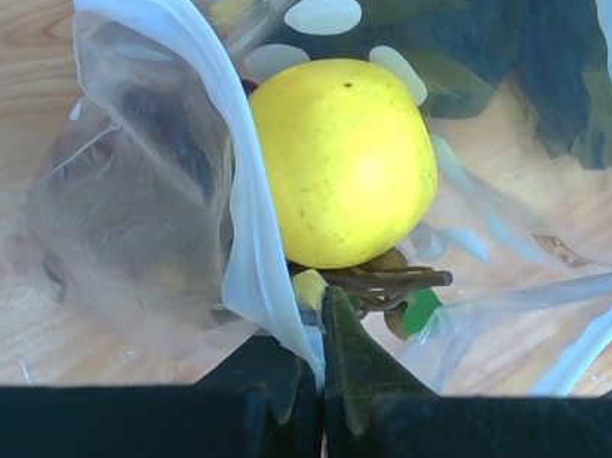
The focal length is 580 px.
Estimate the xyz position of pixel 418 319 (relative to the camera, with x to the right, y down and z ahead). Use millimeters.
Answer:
(44, 35, 223)

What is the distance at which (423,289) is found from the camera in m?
0.221

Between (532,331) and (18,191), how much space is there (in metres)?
0.352

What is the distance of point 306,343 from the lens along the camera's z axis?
98 millimetres

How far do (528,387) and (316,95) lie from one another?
331mm

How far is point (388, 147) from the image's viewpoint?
0.188m

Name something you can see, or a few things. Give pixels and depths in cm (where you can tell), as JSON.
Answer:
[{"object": "lemon", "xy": [343, 163], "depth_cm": 18.3}, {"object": "white zipper", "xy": [236, 163]}]

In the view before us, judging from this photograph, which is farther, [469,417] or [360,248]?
[360,248]

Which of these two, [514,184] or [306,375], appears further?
[514,184]

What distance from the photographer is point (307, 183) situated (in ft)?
0.605

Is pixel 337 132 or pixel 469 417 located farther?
pixel 337 132

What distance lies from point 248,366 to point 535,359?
1.275 feet

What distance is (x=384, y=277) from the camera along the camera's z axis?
216 mm

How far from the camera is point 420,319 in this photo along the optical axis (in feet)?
0.731

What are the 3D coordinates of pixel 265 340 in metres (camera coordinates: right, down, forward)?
(-0.007, 0.019, 0.102)

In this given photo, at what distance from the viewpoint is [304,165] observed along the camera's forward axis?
184 millimetres

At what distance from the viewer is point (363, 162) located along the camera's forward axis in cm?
18.5

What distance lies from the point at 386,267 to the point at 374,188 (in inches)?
1.65
